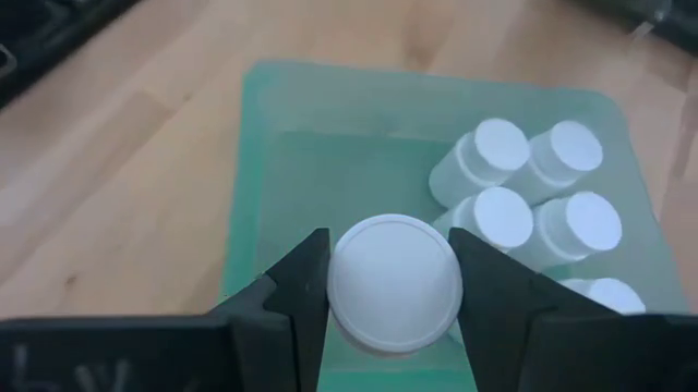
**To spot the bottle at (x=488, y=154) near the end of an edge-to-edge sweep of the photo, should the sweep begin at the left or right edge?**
Left

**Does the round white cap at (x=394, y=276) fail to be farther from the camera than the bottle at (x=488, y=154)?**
Yes

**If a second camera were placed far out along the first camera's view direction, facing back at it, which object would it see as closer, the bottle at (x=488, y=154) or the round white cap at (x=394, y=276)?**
The bottle

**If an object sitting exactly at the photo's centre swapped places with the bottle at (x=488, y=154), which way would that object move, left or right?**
Right

